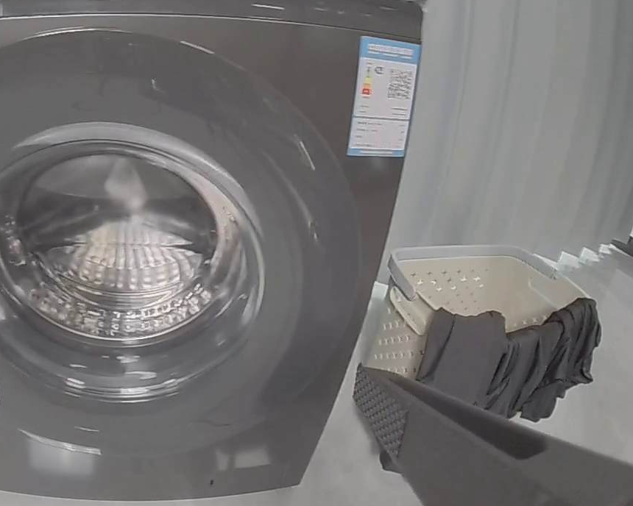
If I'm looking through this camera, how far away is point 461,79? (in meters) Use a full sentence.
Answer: The distance between the lens and point 461,79 is 1.014 m.
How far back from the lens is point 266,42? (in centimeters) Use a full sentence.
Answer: The z-distance from the camera to point 266,42 is 28.3 cm.
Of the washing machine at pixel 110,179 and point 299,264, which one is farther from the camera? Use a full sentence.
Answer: Of point 299,264 and the washing machine at pixel 110,179, the more remote from the camera is point 299,264.
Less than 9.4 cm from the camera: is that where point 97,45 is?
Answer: no
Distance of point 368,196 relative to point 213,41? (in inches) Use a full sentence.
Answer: The segment joining point 213,41 and point 368,196 has a length of 8.5 in.
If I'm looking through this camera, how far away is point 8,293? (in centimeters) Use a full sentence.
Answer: Along the camera's viewing axis, point 8,293 is 34.7 cm out.
